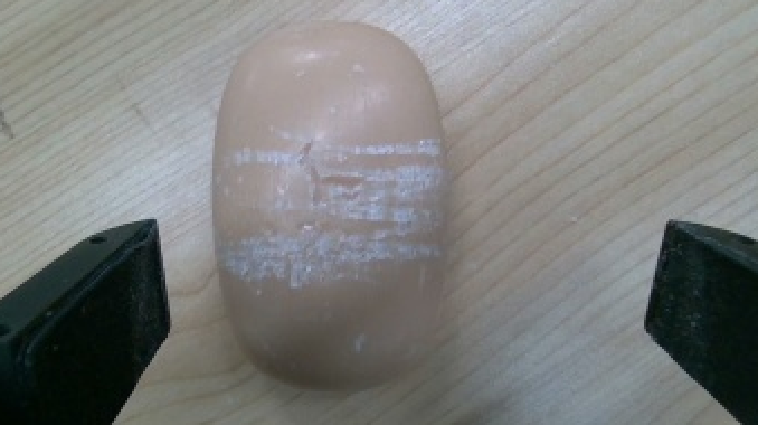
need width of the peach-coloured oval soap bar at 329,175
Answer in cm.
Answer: I'd estimate 5.4 centimetres.
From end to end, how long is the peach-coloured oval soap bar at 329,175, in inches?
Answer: That's around 3.4 inches.
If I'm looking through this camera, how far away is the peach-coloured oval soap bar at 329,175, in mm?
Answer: The camera is 107 millimetres from the peach-coloured oval soap bar at 329,175.
